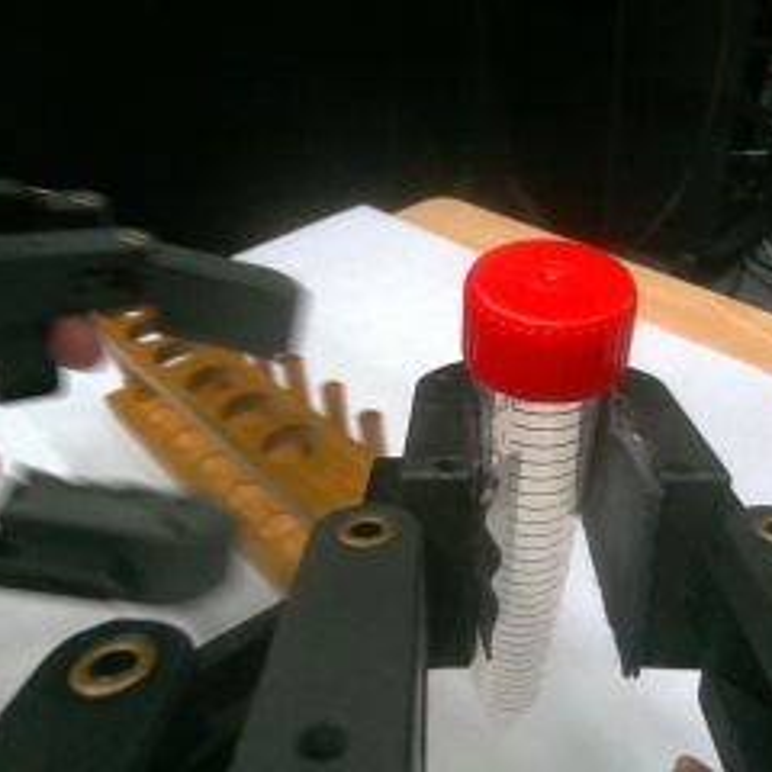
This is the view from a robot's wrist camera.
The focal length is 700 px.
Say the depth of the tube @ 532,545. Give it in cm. 9.3 centimetres.
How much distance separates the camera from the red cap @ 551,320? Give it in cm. 7.3 centimetres.
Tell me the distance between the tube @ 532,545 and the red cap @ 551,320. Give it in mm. 35 millimetres.
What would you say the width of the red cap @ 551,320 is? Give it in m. 0.019 metres.
